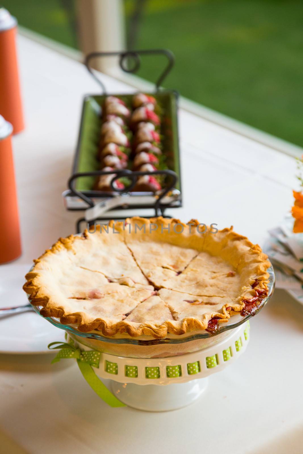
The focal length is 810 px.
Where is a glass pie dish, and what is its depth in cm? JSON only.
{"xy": [158, 345], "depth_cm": 75.3}
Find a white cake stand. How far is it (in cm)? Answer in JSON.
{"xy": [167, 370], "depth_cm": 76.9}
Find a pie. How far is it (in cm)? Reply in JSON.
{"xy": [148, 277], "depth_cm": 85.4}
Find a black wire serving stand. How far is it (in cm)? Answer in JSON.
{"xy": [127, 193], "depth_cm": 106.9}
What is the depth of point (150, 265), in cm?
87.3
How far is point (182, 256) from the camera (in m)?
0.885
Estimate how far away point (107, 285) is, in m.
0.837
